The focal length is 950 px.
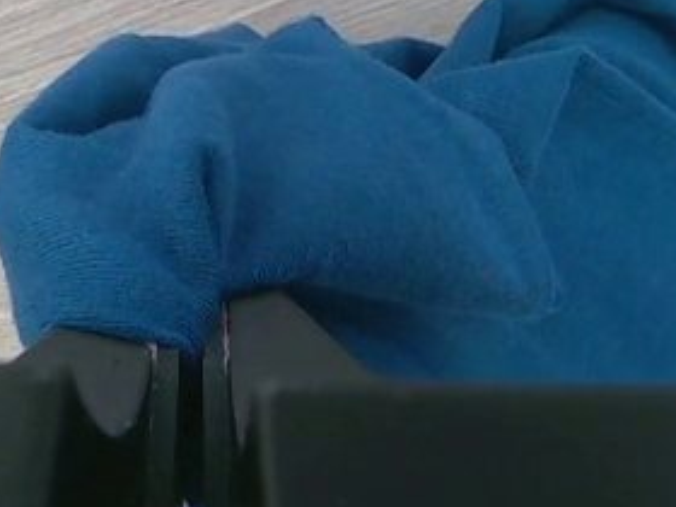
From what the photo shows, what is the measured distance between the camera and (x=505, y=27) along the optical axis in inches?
11.19

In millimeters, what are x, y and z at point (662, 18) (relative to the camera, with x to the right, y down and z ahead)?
(92, -67, 274)

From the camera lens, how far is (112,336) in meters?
0.094

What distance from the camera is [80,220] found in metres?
0.110

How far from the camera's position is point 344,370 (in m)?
0.087

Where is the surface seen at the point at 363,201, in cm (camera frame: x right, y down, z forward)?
(0.3, -0.7, 12.9)

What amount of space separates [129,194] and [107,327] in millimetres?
23

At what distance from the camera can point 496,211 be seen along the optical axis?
0.505 ft

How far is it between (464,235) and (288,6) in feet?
0.705

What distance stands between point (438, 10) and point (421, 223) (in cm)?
20.5

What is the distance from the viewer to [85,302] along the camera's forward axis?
0.101 meters

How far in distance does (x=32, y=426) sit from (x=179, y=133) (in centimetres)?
8.6

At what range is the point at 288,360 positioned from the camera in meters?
0.090

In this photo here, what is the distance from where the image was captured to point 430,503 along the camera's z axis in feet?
0.112

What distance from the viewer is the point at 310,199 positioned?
125mm

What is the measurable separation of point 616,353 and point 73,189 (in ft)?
0.555

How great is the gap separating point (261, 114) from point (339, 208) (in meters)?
0.017

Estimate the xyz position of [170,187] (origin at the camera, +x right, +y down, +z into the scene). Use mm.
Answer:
(-20, -8, 112)
